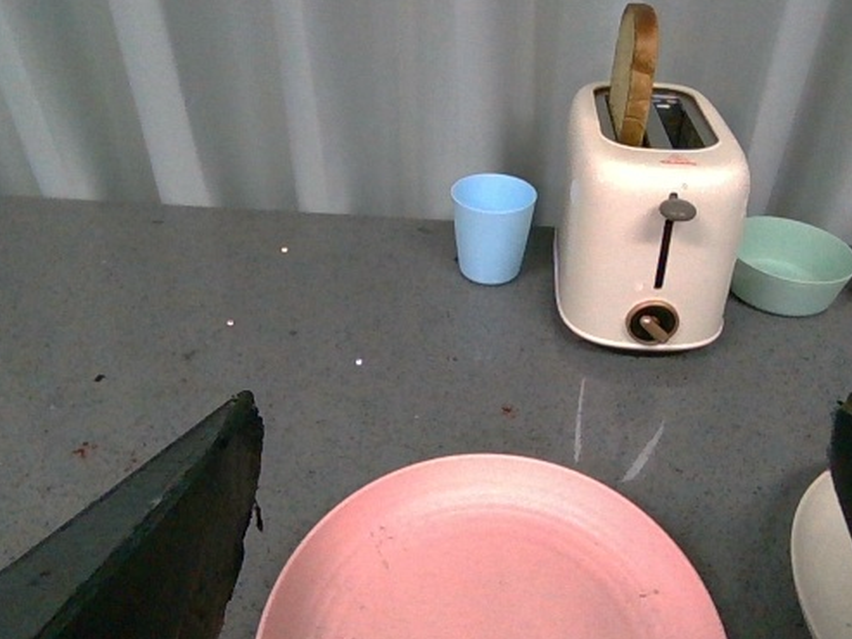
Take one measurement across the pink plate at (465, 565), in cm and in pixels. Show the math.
Actual size ~ 21.0 cm
Edges: (286, 565), (690, 565)
Apparent size = 690 - 286 = 404 px
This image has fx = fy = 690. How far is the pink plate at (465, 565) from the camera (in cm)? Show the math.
Distance from the camera = focal length * actual size / apparent size = 690 * 21.0 / 404 = 35.9 cm
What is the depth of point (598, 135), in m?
0.507
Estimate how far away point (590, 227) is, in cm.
49.8
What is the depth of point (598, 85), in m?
0.595
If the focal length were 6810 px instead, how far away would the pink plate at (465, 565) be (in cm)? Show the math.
Distance from the camera = focal length * actual size / apparent size = 6810 * 21.0 / 404 = 354.0 cm
